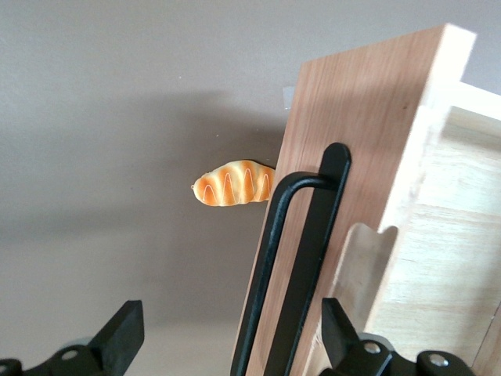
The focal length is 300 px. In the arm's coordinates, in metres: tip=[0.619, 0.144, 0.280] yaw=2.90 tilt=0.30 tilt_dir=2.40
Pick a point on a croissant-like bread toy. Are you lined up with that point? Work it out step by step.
Croissant-like bread toy: pixel (240, 182)
Going straight down, the gripper lands at: (190, 171)
Gap right in the image ≈ 0.063 m
Gap up in the image ≈ -0.011 m
Image right, in the arm's axes = (cos(yaw), sin(yaw)) = (cos(2.90), sin(2.90)) = (-0.971, 0.239)
Image up, in the arm's axes = (-sin(yaw), cos(yaw)) = (-0.239, -0.971)
Move = gap right × image right + gap up × image up = 0.063 × (-0.971, 0.239) + (-0.011) × (-0.239, -0.971) = (-0.059, 0.026) m
Target = tip + move = (0.619, 0.144) + (-0.059, 0.026) = (0.560, 0.170) m
Length of the move = √((-0.059)² + 0.026²) = 0.064 m
Lined up (within 0.02 m)? 0.064 ≥ 0.02, so no
